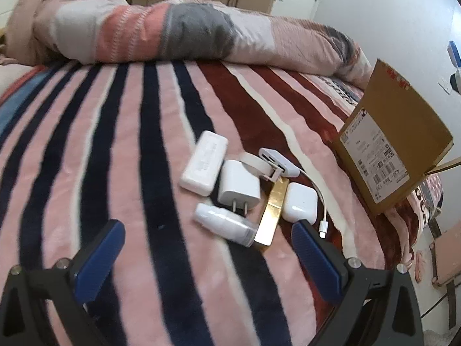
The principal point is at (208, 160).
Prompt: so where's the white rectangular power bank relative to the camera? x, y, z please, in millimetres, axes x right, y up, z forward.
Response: (-4, -4, 214)

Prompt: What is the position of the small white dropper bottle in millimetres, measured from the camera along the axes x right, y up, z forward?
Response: (16, -55, 173)

